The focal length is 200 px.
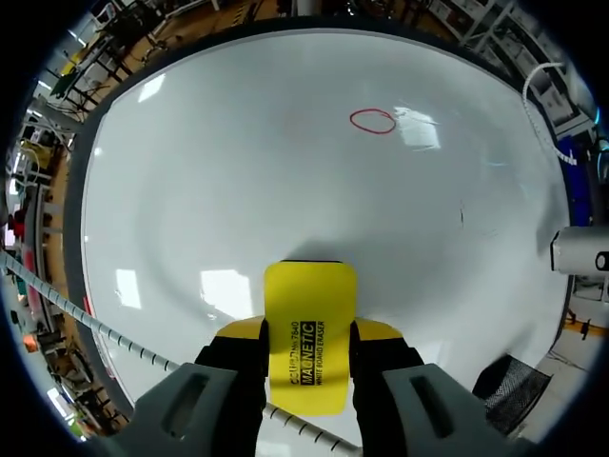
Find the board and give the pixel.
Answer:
(220,182)

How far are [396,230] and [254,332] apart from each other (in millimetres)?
114

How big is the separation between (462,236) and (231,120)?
21.9 cm

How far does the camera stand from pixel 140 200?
0.456ft

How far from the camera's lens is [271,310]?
9.4 cm

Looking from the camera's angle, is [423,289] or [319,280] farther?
[423,289]

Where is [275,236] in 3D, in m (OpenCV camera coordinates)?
(-0.023, 0.002, 0.136)

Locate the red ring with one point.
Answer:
(372,122)

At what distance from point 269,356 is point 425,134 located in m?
0.199

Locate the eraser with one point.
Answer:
[308,328]

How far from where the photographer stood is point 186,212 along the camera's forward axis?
13.8cm

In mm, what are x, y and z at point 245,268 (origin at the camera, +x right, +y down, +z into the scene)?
(-45, 25, 136)

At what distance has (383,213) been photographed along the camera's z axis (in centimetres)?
13.6

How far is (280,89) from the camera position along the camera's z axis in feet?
0.462

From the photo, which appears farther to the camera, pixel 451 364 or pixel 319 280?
pixel 451 364

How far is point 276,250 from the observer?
136 millimetres

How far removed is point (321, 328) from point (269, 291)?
32 mm

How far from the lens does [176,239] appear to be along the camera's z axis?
0.137 metres

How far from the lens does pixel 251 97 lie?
5.55 inches
